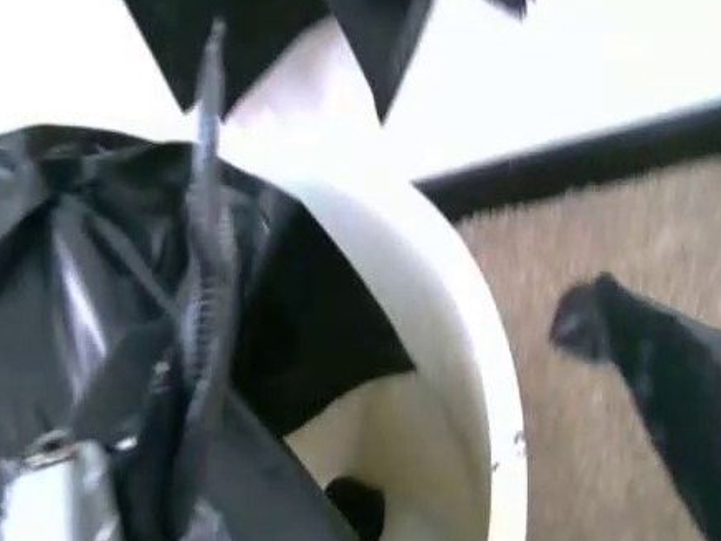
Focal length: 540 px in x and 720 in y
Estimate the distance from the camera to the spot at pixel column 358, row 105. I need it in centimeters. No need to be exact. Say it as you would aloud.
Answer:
forty-nine centimetres
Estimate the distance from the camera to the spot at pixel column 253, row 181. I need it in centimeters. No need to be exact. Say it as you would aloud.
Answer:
twenty-eight centimetres
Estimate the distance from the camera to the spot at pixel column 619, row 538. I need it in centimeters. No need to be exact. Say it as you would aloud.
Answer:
forty centimetres
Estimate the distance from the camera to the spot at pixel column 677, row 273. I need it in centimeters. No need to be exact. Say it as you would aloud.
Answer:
forty-eight centimetres
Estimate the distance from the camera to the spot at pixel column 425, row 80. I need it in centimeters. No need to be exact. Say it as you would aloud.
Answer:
forty-eight centimetres
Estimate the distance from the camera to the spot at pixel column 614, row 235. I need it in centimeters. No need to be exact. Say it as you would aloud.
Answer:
fifty-two centimetres
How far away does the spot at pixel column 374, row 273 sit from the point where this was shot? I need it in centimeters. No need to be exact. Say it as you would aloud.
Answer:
twenty-nine centimetres
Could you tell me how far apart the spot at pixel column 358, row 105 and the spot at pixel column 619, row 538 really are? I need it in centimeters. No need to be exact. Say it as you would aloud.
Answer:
thirty-four centimetres
